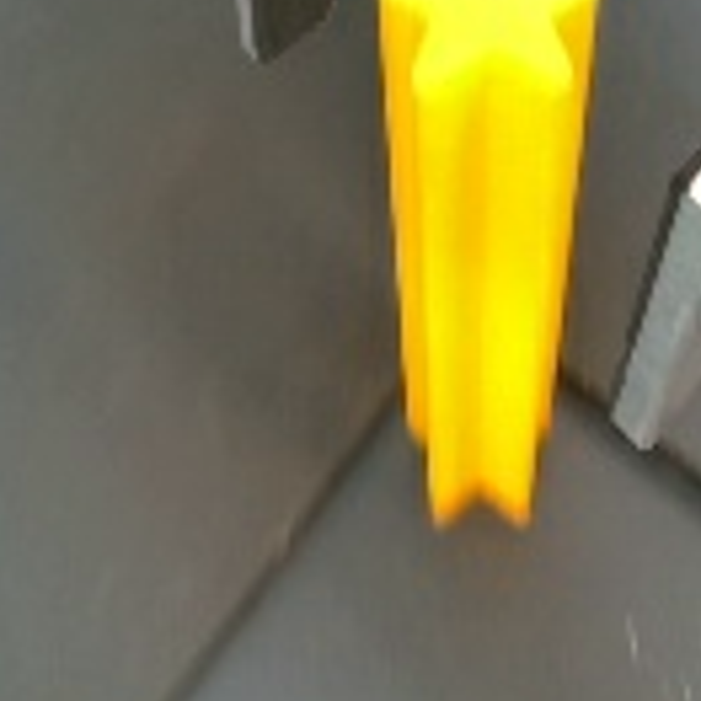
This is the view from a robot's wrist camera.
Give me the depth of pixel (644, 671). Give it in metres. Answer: I'd say 0.272 metres.
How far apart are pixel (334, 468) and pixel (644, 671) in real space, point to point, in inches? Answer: About 4.7 inches.
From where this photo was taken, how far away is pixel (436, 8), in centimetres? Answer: About 20.0 centimetres from the camera.
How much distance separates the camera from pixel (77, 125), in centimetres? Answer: 26.5 centimetres from the camera.
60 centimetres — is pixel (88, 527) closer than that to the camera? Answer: yes
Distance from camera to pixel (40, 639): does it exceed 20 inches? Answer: no
